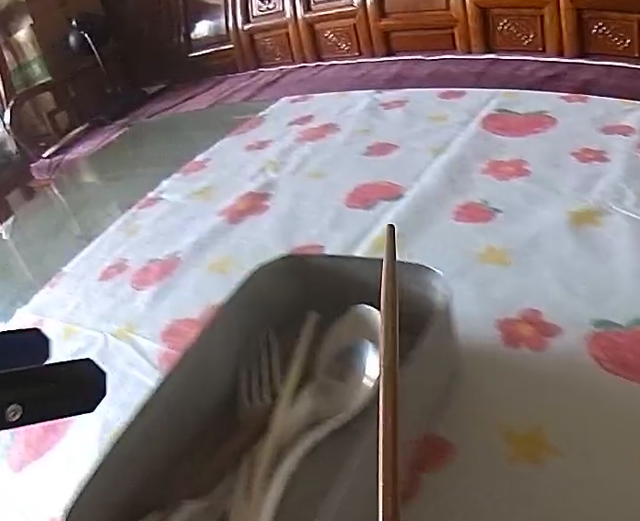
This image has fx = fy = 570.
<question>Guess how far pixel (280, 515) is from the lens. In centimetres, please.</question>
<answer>~24.9 cm.</answer>
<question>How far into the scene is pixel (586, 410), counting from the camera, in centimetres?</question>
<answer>~25.0 cm.</answer>
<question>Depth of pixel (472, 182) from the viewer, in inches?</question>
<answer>~18.5 in.</answer>
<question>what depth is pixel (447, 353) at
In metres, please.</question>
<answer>~0.272 m.</answer>
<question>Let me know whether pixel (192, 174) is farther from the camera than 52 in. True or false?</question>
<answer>False.</answer>
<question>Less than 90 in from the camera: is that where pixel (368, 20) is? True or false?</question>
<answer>True.</answer>
